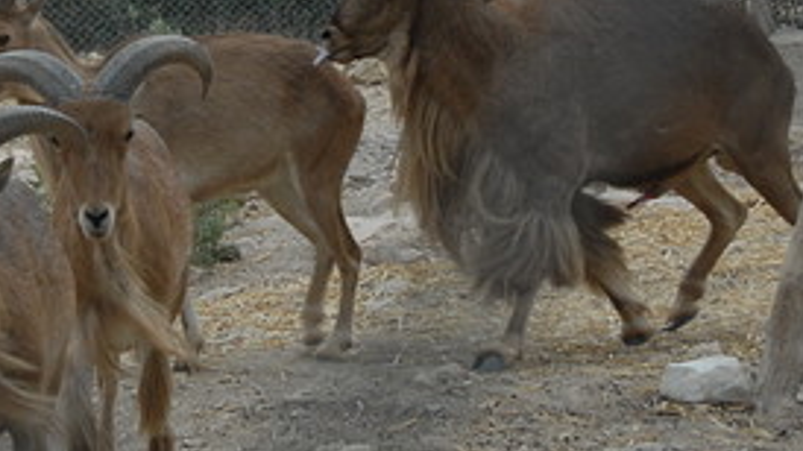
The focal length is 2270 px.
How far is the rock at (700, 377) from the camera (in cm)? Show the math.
Edge pixels: (659, 381), (755, 382)
True span ≈ 26.8 cm
Span in the image = sqrt((755 - 659)^2 + (382 - 381)^2) = 96 px
Depth = focal length * true span / span in the image = 2270 * 26.8 / 96 = 633.7 cm
